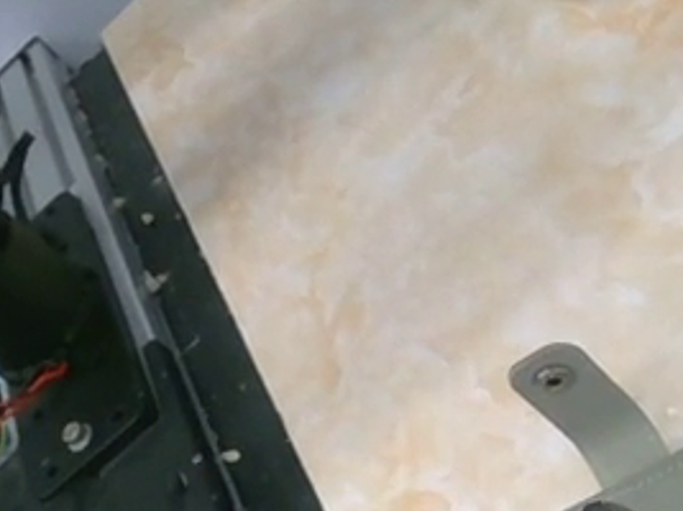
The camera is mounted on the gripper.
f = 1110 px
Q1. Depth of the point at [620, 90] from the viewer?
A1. 42.6 cm

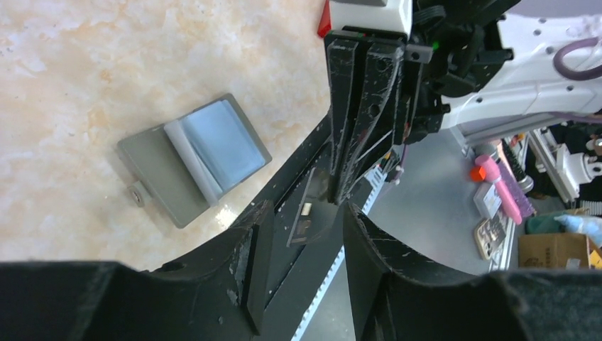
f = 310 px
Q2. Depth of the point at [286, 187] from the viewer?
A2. 42.8 cm

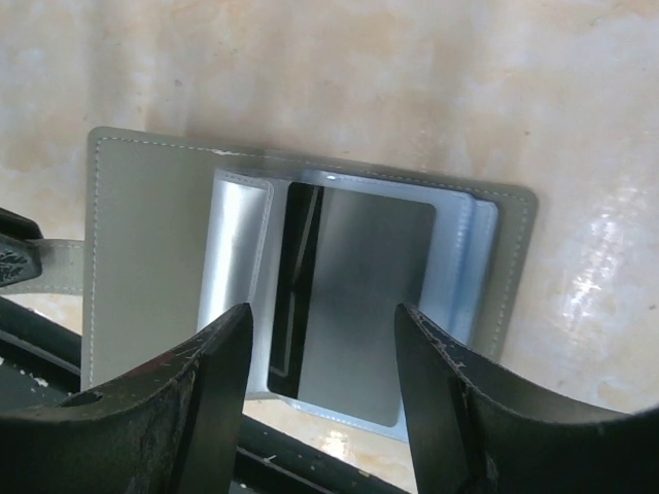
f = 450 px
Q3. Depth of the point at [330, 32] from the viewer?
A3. 16.1 cm

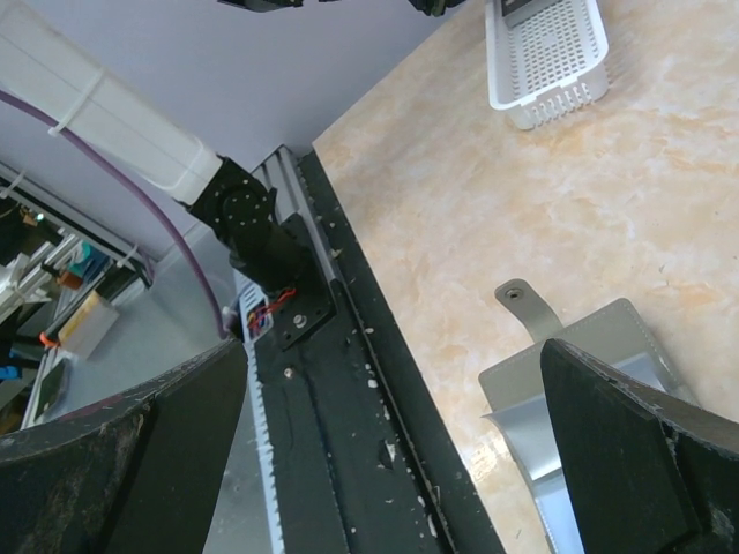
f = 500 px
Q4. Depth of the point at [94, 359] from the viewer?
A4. 77.9 cm

